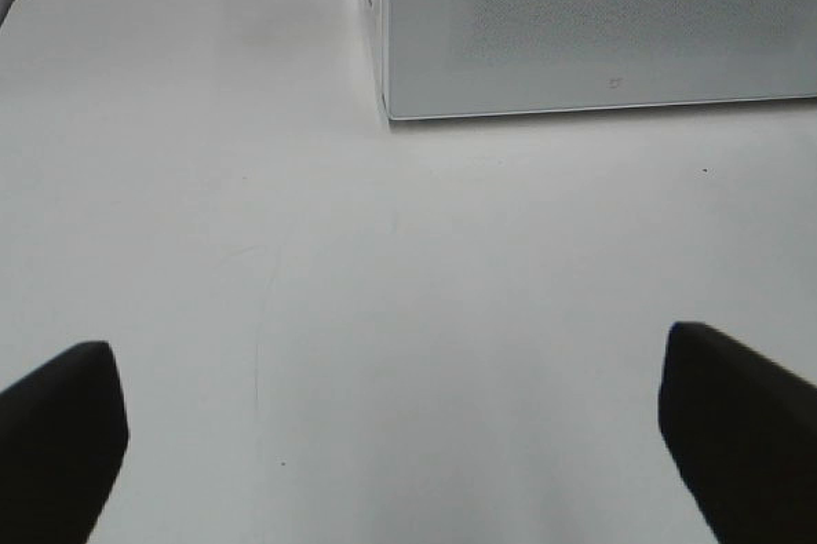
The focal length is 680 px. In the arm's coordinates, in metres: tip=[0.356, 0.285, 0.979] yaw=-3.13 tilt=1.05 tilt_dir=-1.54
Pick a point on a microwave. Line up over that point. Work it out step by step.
Microwave: at (499, 18)
Where the gripper would land: below the image
Error right in the image: about 0.072 m
Error up in the image: about 0.356 m
Image right, in the arm's axes = (cos(yaw), sin(yaw)) = (cos(-3.13), sin(-3.13)) = (-1.000, -0.012)
Image up, in the arm's axes = (-sin(yaw), cos(yaw)) = (0.012, -1.000)
Move = error right * image right + error up * image up = 0.072 * (-1.000, -0.012) + 0.356 * (0.012, -1.000) = (-0.068, -0.357) m
Target = tip + move = (0.356, 0.285) + (-0.068, -0.357) = (0.288, -0.072) m
Distance to move = sqrt((-0.068)^2 + (-0.357)^2) = 0.363 m
Lined up already (within 0.02 m)? 0.363 >= 0.02, so no
